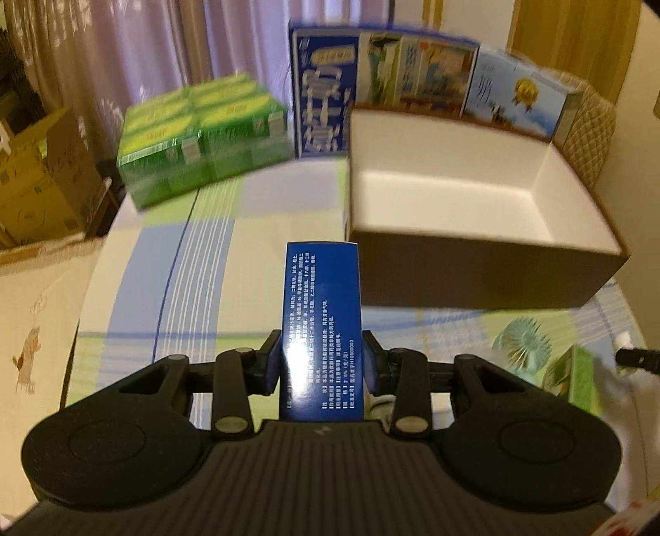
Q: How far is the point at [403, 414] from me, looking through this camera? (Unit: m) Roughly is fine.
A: The depth is 0.06 m.
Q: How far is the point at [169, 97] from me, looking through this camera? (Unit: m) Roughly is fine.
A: The depth is 0.47 m.
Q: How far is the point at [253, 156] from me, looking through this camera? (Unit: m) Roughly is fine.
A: The depth is 0.45 m.
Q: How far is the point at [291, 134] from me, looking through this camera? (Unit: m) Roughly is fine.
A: The depth is 0.46 m.
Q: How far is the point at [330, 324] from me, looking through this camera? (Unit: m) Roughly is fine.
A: The depth is 0.14 m.
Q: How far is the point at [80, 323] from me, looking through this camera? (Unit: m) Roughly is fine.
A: The depth is 0.30 m.
